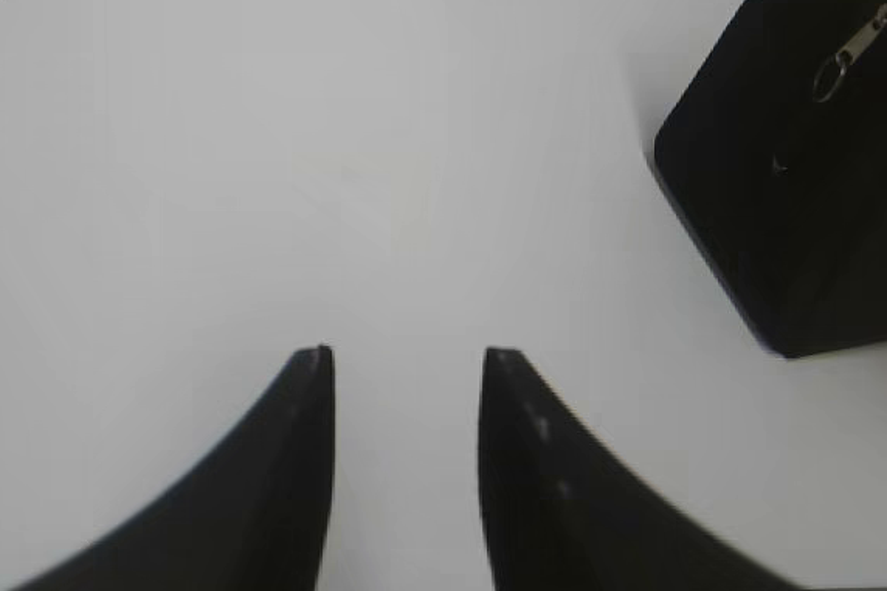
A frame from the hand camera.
> how far do I still have to push forward to be even with the black bag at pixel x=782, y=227
(in meters)
Measured along the approach axis, the fingertips are short of the black bag by 0.236 m.
> Right or left: which way to slide the gripper toward the black bag?
Aligning the TCP with the black bag requires a shift to the right.
